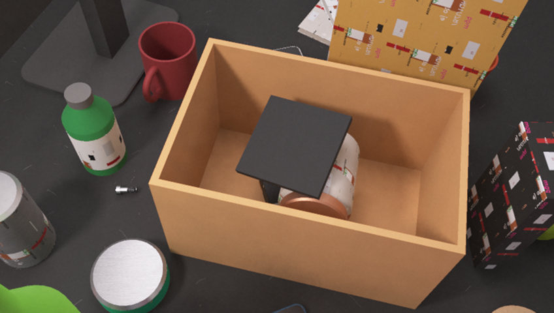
(1) Which is the more faraway one, the tile @ (x=294, y=146) or the mug @ (x=169, y=72)?
Solution: mug
(2) Which is the more faraway one, the spot at pixel (x=423, y=158) or the can @ (x=130, y=276)?
Solution: spot at pixel (x=423, y=158)
(3) Which is the more faraway one, the bolt @ (x=125, y=190) or the spot at pixel (x=157, y=202)?
Solution: bolt @ (x=125, y=190)
(4) Which is the more faraway one, the spot at pixel (x=362, y=139) or the spot at pixel (x=268, y=152)?
Solution: spot at pixel (x=362, y=139)
